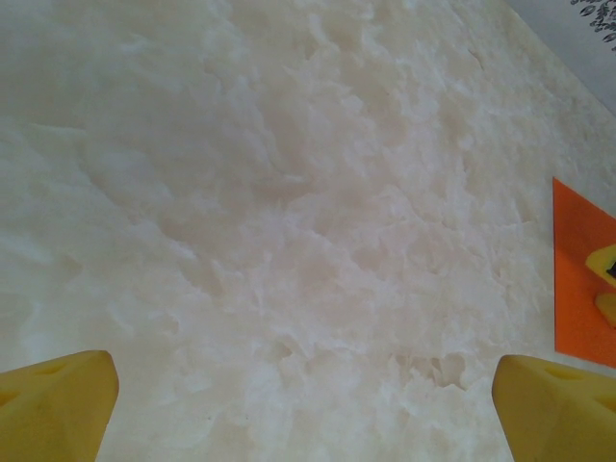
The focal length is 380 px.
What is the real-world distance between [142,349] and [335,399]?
0.398ft

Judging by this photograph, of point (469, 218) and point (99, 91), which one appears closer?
point (99, 91)

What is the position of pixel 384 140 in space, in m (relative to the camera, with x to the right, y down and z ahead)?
(0.065, -0.074, 0.298)

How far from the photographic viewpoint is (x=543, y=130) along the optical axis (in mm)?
438

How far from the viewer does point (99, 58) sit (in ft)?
0.648

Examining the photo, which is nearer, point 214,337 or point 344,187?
point 214,337

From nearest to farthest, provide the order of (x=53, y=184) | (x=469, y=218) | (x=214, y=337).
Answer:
(x=53, y=184)
(x=214, y=337)
(x=469, y=218)

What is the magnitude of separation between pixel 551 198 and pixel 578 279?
0.097 metres

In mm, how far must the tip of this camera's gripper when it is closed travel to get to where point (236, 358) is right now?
126

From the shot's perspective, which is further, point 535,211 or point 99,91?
point 535,211

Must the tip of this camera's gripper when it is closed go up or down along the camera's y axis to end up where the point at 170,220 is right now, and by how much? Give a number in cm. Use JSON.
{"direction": "up", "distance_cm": 4.1}

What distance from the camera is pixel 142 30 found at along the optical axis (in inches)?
8.35

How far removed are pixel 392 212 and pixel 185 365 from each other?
18.1 centimetres

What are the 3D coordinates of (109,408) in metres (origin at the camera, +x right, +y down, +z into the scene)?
(-0.048, 0.043, 0.093)

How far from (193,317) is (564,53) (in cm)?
59.7

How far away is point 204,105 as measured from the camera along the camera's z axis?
0.224m

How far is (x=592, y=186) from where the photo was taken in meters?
0.483

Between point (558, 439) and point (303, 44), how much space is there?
269mm

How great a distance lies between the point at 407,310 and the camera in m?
0.281

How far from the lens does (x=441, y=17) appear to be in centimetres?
36.7

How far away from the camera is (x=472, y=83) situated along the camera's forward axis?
0.376 metres

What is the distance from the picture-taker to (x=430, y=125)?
1.086ft

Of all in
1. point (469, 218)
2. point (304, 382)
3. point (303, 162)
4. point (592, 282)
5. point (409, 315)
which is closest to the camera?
point (304, 382)

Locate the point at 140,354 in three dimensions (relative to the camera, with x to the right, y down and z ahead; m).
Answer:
(-0.079, 0.059, 0.185)

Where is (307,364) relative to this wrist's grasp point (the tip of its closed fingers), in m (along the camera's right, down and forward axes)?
(0.003, 0.045, 0.138)

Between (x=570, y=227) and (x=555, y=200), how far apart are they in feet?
0.125

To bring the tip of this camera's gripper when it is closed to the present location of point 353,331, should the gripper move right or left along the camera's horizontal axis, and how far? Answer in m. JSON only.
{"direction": "right", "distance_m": 0.034}
